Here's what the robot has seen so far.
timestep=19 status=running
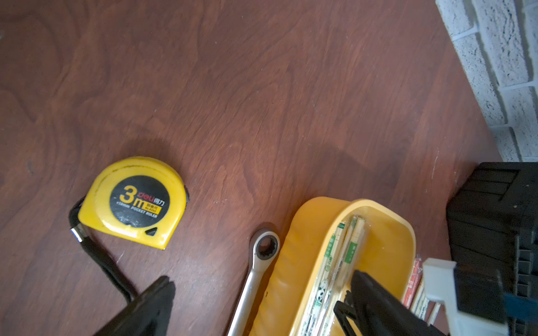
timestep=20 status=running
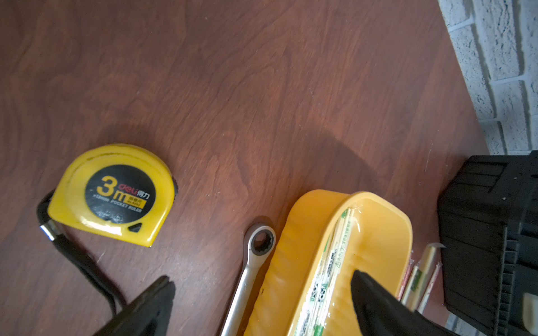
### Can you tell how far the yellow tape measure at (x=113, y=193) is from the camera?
Approx. 111 mm.

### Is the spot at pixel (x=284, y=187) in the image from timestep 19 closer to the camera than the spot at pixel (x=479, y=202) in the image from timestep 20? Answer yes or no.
Yes.

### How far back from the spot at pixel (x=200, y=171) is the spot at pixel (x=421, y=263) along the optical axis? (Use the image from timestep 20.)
Approx. 251 mm.

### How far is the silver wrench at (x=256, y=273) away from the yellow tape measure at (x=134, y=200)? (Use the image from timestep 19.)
Approx. 136 mm.

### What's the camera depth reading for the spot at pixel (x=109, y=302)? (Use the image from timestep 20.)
Approx. 137 mm.

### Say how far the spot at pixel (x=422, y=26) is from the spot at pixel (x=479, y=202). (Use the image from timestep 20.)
Approx. 318 mm.

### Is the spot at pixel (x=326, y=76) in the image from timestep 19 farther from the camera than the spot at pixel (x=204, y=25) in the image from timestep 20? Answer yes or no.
Yes.

